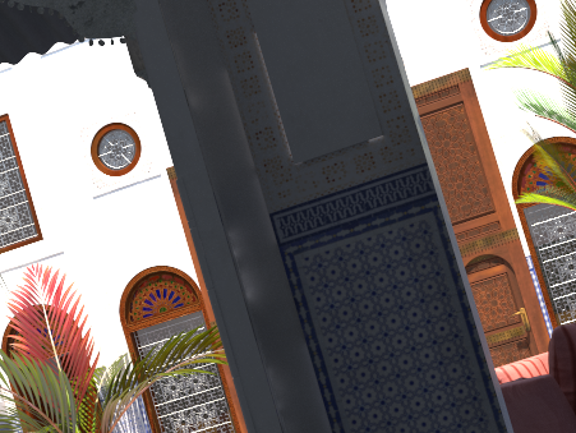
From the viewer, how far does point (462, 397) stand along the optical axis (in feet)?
9.55

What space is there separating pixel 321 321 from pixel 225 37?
83 centimetres

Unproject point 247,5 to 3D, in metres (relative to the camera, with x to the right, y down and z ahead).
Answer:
(-0.11, -0.57, 3.17)

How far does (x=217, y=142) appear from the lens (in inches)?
125

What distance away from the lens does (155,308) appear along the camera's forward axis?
8.14 meters

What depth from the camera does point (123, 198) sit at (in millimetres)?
8252

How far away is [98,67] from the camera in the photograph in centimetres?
839

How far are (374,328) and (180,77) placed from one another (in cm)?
89

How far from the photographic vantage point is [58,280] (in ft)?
27.3

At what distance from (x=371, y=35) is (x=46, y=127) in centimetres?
574

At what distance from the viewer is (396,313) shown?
2.98 metres

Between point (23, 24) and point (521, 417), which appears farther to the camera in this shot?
point (23, 24)

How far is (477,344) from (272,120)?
83 centimetres

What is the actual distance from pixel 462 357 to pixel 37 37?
2019 millimetres

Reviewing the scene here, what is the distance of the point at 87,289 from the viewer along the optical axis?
826 cm

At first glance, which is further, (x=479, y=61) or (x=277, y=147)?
(x=479, y=61)

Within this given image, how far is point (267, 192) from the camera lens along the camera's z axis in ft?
10.2

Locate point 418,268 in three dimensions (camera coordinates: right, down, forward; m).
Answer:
(0.35, 0.14, 2.97)

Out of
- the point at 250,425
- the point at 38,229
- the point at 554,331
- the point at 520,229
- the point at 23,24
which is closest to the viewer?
the point at 250,425

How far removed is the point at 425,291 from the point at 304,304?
336 millimetres

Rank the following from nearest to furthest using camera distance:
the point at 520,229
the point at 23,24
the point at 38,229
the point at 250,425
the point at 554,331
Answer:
the point at 250,425 < the point at 554,331 < the point at 23,24 < the point at 520,229 < the point at 38,229

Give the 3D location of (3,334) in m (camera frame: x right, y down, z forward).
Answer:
(-2.08, 0.87, 8.41)
